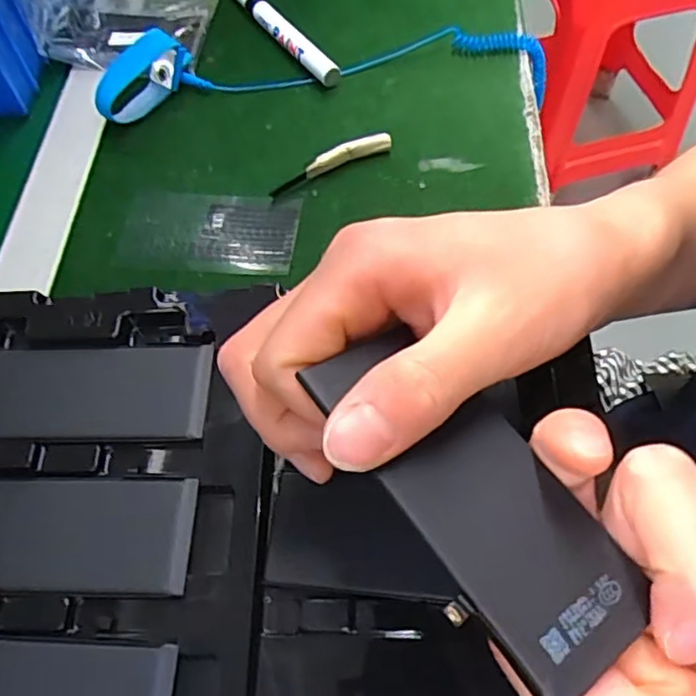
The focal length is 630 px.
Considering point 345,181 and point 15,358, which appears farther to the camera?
point 345,181

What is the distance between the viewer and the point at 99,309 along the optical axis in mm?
287

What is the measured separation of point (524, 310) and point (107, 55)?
1.383 ft

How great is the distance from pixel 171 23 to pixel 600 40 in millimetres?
821

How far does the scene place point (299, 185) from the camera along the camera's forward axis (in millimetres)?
402

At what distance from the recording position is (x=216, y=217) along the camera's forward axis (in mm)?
392

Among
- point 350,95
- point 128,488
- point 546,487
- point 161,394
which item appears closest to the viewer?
point 546,487

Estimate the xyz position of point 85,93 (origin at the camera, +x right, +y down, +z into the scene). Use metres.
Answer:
(-0.188, -0.183, 0.454)

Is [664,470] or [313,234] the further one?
[313,234]

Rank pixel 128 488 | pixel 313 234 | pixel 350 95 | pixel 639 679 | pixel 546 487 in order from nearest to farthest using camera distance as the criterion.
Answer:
1. pixel 639 679
2. pixel 546 487
3. pixel 128 488
4. pixel 313 234
5. pixel 350 95

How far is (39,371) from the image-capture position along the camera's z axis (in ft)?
0.93

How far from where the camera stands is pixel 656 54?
4.166 feet

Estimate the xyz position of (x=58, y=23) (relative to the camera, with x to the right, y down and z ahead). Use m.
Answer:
(-0.210, -0.235, 0.458)

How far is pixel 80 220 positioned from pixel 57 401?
15.6 centimetres

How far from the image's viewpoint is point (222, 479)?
0.25m

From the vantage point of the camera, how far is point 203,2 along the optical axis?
19.53 inches

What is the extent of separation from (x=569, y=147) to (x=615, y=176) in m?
0.12

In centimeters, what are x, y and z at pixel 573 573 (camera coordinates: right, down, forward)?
(5.5, 5.5, 15.4)

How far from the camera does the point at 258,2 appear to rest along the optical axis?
18.62 inches

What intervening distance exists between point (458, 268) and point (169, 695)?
17.4 cm

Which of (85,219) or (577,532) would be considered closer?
(577,532)

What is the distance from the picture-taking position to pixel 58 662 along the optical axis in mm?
225

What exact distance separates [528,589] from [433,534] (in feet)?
0.08
